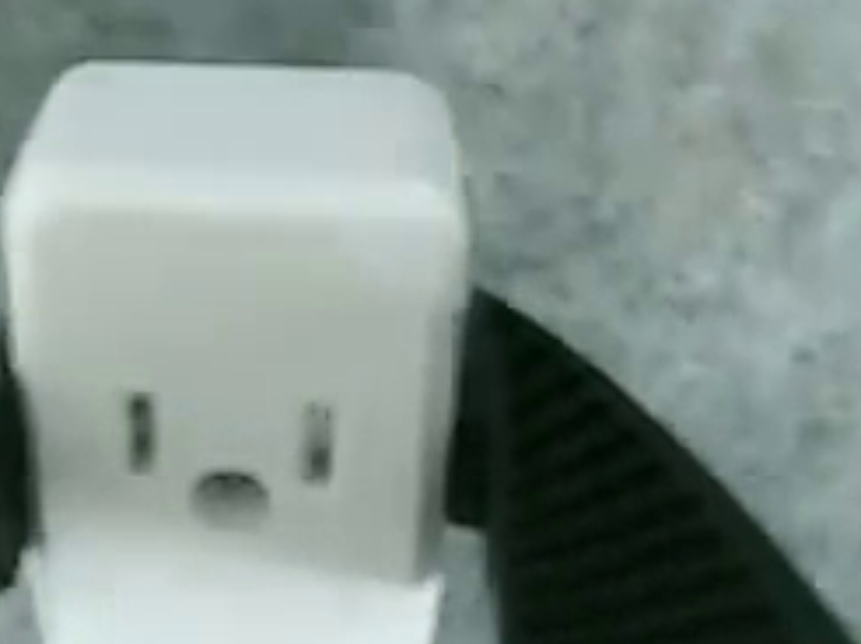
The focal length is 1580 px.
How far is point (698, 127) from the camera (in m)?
0.143
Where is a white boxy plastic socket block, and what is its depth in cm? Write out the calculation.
Location: (232, 239)
Opposite edges: (33, 430), (449, 430)
Size in the image = 449 − 33 = 416 px
True size ≈ 3.0 cm
Depth = focal length × true size / size in the image = 1580 × 3.0 / 416 = 11.4 cm
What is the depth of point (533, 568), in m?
0.094
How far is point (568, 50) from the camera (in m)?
0.141
